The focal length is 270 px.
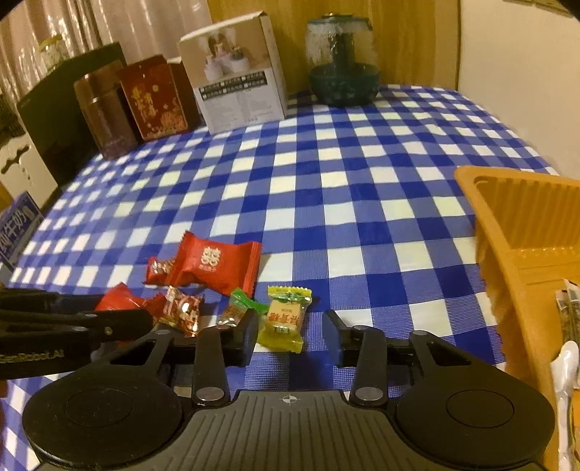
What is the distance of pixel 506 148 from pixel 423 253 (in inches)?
10.66

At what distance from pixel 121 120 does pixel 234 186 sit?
13.12 inches

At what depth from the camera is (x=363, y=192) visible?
9.98 inches

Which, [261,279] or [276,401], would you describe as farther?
[261,279]

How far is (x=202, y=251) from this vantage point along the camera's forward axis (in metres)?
0.199

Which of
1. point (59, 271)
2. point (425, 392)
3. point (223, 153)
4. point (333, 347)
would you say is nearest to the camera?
point (425, 392)

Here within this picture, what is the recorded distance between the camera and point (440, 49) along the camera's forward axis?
14.99 inches

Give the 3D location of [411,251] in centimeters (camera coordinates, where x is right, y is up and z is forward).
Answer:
(9.8, -0.1, 19.8)

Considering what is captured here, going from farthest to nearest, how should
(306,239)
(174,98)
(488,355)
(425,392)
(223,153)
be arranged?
1. (174,98)
2. (223,153)
3. (306,239)
4. (488,355)
5. (425,392)

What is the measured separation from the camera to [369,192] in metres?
0.253

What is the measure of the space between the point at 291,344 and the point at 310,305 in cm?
3.4

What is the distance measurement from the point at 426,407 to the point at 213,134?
0.461 meters

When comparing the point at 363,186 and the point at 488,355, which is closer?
the point at 488,355

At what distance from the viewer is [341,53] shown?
336mm

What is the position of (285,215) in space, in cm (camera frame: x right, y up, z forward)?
(-0.2, 3.1, 24.9)

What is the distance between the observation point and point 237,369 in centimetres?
16.1

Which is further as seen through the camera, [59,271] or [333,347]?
[59,271]

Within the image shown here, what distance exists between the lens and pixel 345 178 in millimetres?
272

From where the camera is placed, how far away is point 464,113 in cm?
35.7

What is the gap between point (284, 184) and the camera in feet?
0.928

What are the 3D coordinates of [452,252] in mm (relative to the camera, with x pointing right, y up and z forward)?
(133, -2, 190)

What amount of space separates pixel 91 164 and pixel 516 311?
0.700 meters

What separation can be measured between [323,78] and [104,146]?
1.422 feet
